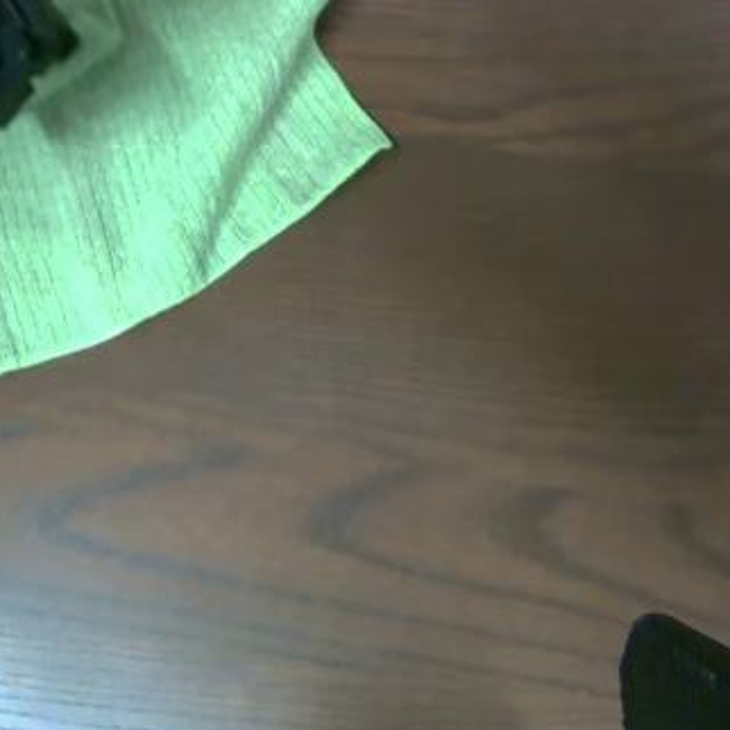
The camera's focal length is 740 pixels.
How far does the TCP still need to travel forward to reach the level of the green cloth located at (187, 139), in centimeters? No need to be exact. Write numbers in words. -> Thirty-five centimetres
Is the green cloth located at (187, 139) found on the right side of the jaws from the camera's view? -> No
